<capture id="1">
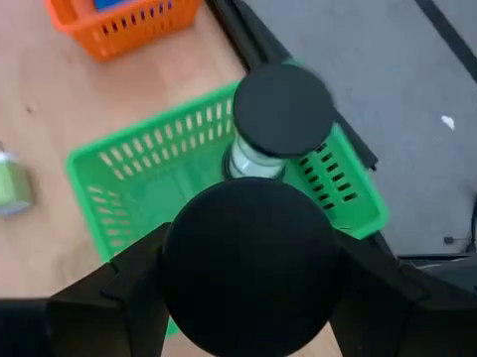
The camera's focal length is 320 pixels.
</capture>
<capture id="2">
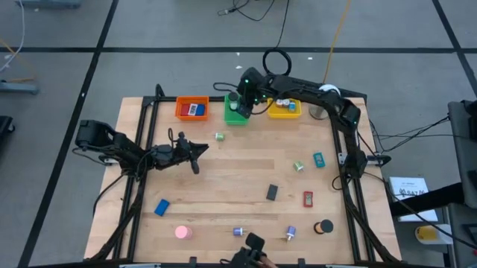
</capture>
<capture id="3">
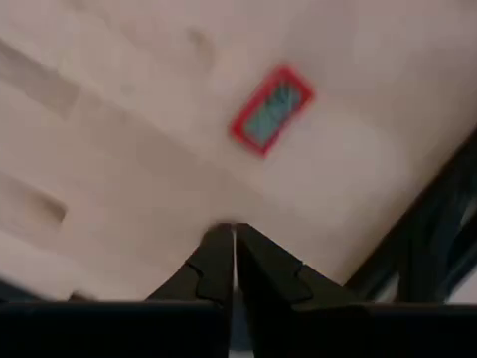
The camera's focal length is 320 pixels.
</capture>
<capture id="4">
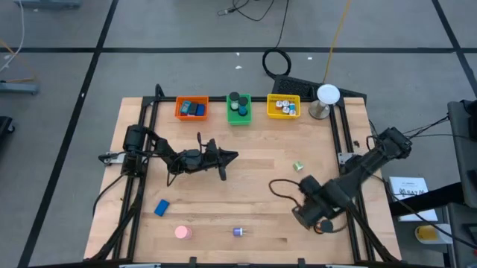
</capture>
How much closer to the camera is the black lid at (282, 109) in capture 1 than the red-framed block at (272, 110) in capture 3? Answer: 96 millimetres
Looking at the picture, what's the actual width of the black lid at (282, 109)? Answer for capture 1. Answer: Around 45 millimetres
